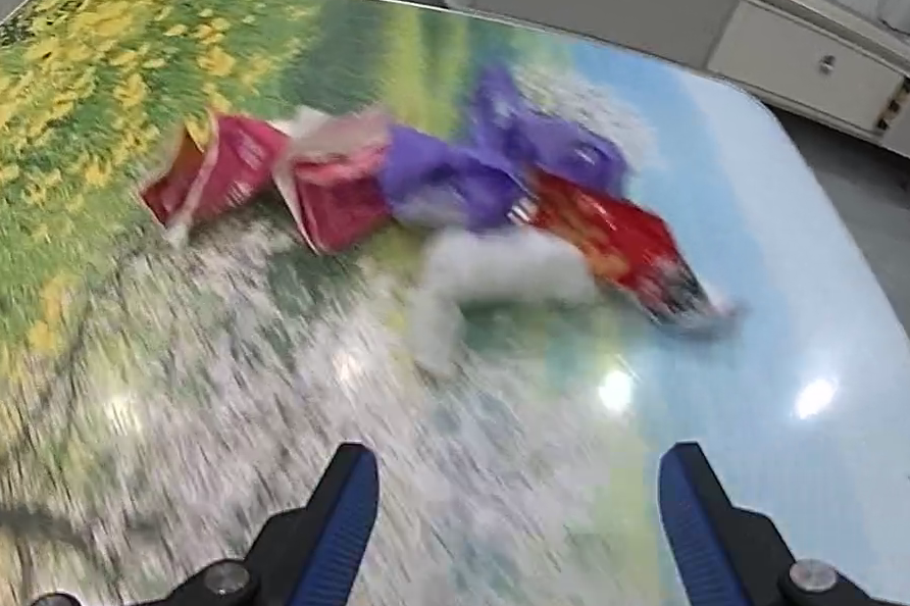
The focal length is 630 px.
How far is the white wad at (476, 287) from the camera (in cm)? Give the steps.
Physical size ≈ 6.5 cm
Edges: (406, 324), (565, 241)
Size in the image = √((565 − 406)² + (324 − 241)²) = 179 px
Distance from the camera = focal length × physical size ÷ size in the image = 630 × 6.5 ÷ 179 = 22.9 cm
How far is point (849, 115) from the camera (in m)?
1.540
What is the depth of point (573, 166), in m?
0.254
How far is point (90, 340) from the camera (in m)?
0.175
